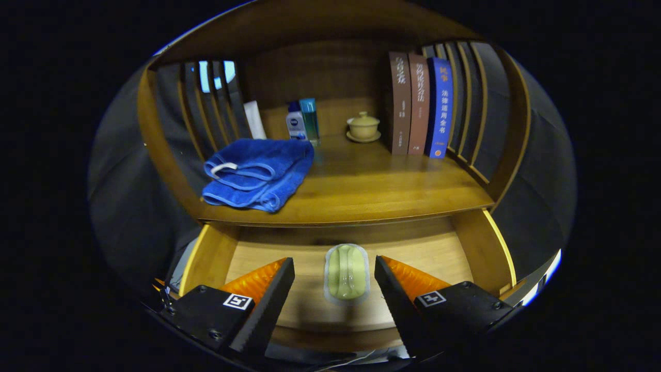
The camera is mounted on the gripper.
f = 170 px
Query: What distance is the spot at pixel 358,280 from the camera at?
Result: About 22.6 cm from the camera.
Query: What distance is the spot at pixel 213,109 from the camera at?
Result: About 25.2 cm from the camera.
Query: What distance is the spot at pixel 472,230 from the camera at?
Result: About 22.4 cm from the camera.
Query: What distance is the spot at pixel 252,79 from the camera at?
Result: About 32.9 cm from the camera.
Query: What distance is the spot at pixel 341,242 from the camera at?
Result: About 30.9 cm from the camera.
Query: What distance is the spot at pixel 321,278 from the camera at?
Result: About 25.2 cm from the camera.
